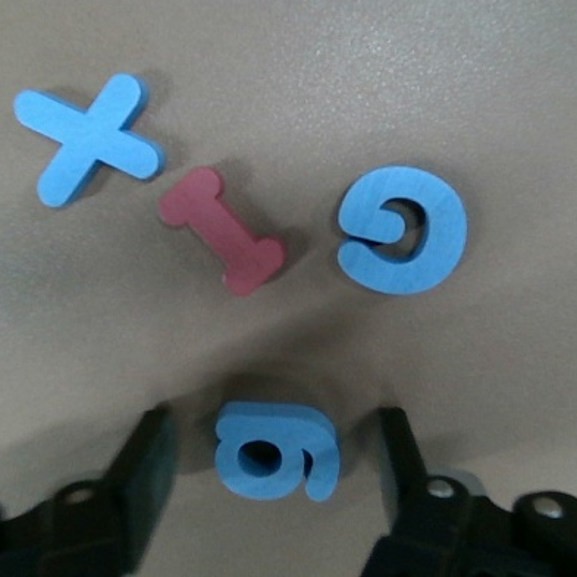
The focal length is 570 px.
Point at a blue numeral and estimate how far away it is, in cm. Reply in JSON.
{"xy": [278, 451], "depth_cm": 15.3}
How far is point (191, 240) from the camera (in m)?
0.14
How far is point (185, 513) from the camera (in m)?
0.15
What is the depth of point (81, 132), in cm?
13.5
